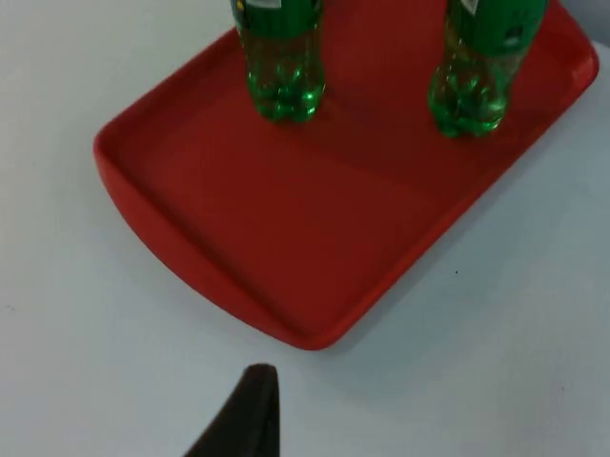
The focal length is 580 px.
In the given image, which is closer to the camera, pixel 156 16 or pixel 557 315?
pixel 557 315

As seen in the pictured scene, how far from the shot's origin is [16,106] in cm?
50.5

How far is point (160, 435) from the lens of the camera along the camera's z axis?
1.236 ft

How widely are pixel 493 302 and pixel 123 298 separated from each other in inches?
10.34

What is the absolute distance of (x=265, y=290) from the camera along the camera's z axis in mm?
415

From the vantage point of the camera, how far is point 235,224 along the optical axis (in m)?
0.440

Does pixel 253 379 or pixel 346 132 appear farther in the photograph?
pixel 346 132

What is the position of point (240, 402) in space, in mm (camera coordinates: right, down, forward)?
(-11, 26, 98)

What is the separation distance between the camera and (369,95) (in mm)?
486

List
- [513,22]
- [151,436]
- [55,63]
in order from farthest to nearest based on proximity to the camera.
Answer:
[55,63]
[151,436]
[513,22]

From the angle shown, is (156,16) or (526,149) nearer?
(526,149)

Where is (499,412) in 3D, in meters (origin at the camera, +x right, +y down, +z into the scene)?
(0.125, 0.107, 0.373)

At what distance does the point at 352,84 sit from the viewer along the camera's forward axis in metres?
0.492

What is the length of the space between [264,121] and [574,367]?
0.964ft

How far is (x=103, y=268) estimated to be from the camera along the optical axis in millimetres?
433

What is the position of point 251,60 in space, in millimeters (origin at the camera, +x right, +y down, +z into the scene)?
(-38, -135, 425)

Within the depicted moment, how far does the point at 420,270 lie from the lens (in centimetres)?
41.9

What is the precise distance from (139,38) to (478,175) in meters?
0.324

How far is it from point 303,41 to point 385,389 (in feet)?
0.792

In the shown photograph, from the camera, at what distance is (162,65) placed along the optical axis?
0.516 meters

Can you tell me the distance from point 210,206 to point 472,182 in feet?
0.661

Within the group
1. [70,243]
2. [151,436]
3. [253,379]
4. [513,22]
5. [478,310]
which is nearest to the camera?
[253,379]

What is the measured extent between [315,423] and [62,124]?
32.5 centimetres
